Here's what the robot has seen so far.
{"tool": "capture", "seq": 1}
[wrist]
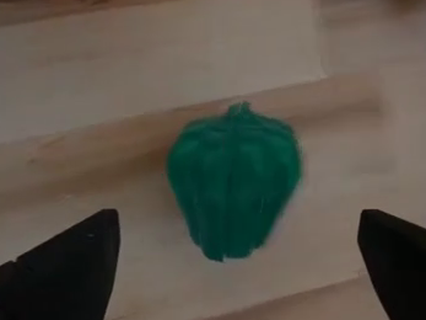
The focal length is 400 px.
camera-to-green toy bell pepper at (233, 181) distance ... 13 centimeters
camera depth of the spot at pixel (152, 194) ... 17 centimeters
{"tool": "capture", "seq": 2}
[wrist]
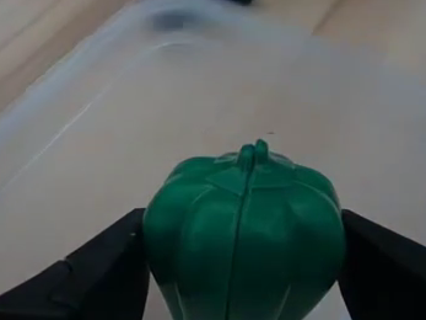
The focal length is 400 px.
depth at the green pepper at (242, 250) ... 8 centimeters
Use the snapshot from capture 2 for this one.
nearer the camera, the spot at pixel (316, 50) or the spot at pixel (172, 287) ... the spot at pixel (172, 287)
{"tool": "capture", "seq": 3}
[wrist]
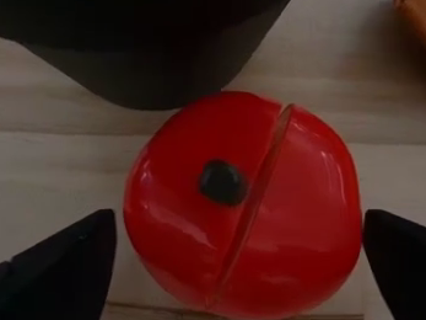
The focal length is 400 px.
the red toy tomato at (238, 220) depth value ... 9 centimeters
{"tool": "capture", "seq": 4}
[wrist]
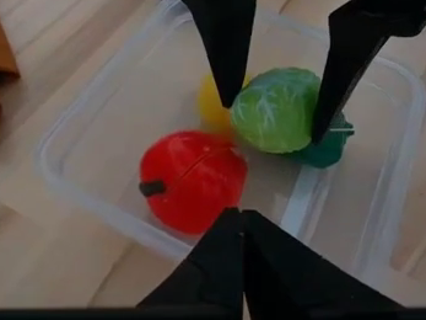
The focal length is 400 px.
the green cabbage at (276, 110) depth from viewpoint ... 20 centimeters
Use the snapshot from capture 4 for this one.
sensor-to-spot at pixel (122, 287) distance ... 22 centimeters
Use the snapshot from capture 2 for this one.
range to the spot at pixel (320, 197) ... 9 centimeters
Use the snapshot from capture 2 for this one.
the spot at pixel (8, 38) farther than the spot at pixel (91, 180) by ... 6 centimeters
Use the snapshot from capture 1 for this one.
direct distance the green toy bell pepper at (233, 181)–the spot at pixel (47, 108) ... 8 centimeters
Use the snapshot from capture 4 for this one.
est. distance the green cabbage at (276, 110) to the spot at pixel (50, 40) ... 22 centimeters
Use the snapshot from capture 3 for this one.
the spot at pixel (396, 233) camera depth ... 9 centimeters
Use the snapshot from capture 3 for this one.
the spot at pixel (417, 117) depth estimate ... 15 centimeters
